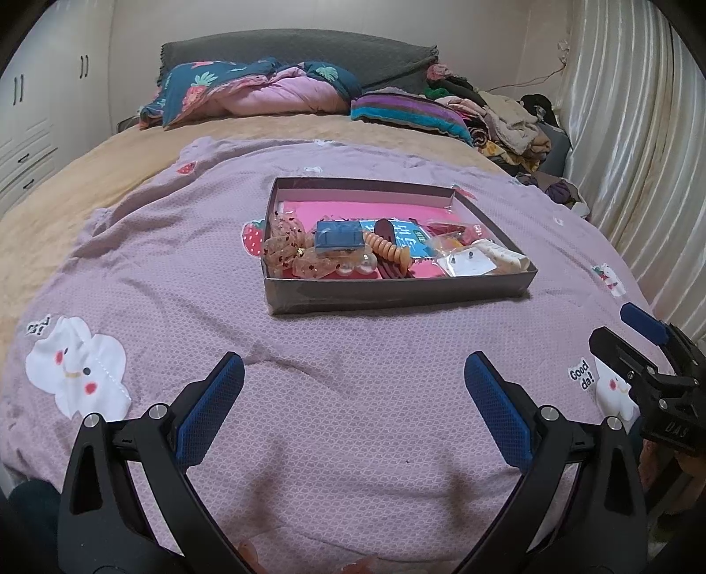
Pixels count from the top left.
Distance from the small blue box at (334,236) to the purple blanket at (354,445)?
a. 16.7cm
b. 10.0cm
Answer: a
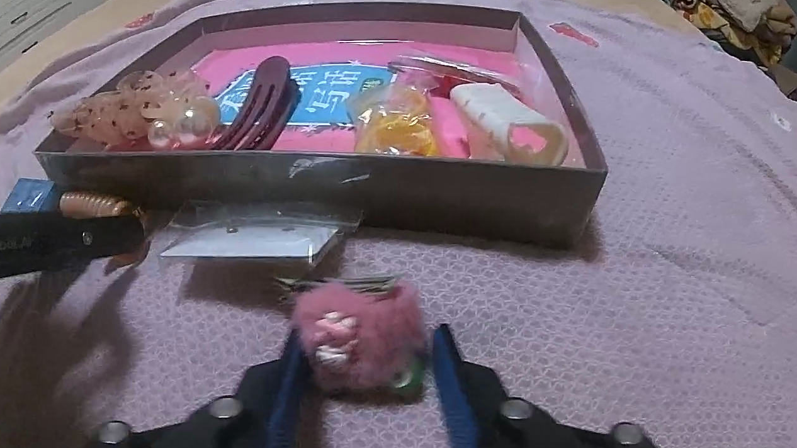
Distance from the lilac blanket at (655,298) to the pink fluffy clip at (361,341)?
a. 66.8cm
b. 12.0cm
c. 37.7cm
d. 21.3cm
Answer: b
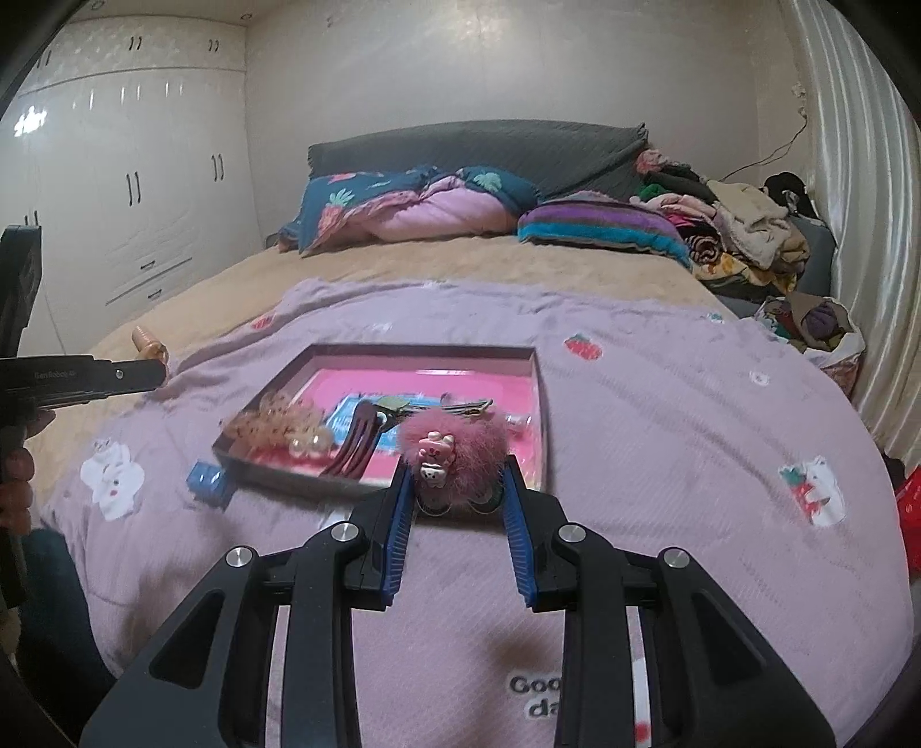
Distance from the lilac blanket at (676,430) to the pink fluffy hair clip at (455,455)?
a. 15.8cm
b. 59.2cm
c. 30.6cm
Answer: c
